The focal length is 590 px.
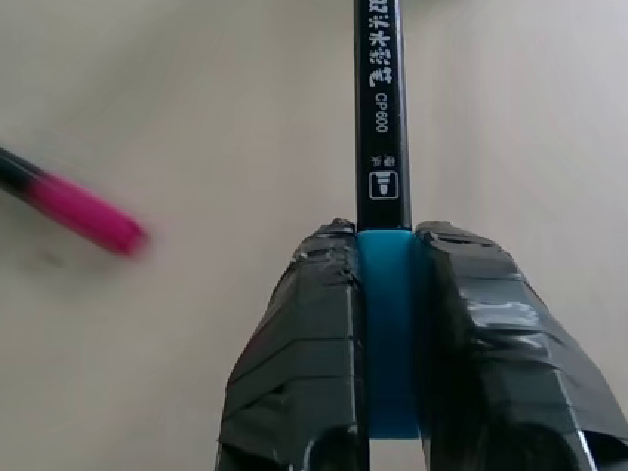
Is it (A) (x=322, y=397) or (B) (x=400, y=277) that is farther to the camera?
(B) (x=400, y=277)

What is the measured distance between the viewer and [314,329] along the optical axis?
0.222ft

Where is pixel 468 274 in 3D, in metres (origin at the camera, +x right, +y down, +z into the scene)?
(0.020, 0.005, 0.074)

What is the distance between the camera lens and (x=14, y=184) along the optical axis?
6.42 inches

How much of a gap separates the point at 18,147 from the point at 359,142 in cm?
12.1

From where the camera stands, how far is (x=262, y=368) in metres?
0.07

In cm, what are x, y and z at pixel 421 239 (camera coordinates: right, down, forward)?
(1.6, 0.0, 8.8)

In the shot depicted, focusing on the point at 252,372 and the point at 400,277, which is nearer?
the point at 252,372

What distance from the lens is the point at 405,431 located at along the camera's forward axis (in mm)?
80

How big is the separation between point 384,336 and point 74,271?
100 millimetres

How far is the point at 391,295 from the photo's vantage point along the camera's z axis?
0.284 ft

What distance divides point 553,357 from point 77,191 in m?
0.14

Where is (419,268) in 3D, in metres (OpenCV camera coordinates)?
(0.016, 0.005, 0.087)

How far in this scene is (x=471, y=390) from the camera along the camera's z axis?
0.206 feet

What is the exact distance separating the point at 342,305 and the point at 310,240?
22 mm

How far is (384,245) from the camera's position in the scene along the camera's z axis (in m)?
0.09

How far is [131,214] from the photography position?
15.9 cm

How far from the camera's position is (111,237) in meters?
0.15

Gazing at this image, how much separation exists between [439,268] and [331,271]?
14 millimetres
